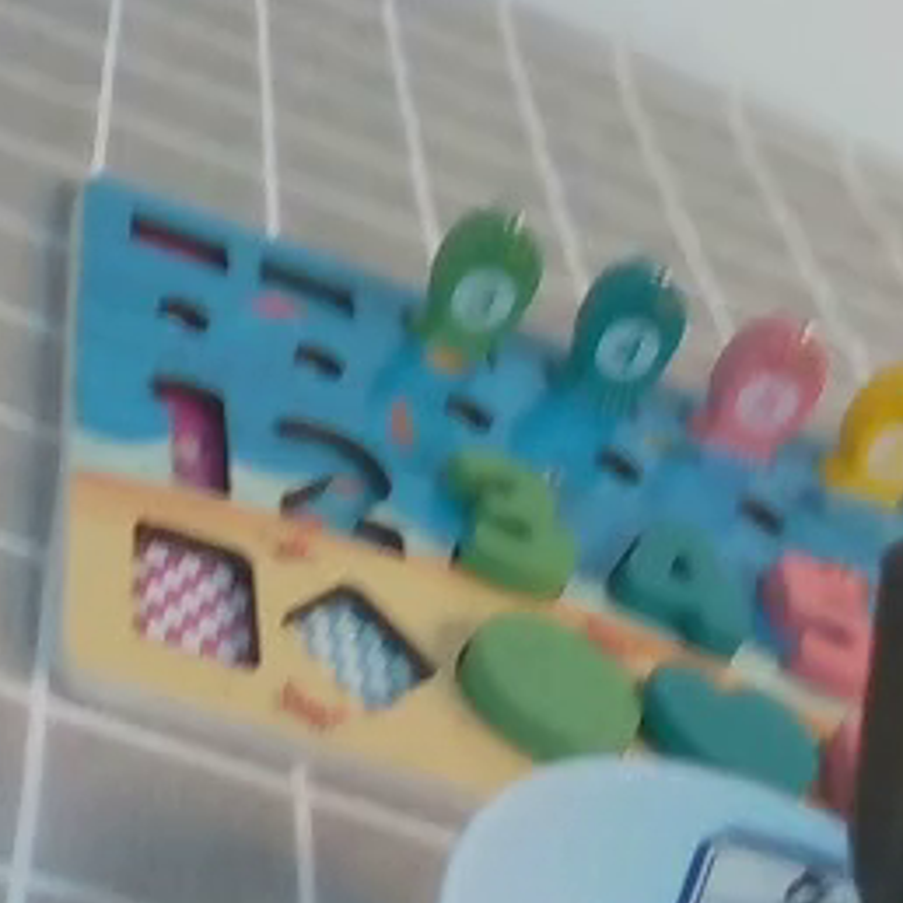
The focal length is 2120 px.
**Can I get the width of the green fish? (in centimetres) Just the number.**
2.4

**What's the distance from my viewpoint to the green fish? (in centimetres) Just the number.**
50.0

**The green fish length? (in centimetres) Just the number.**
4.1

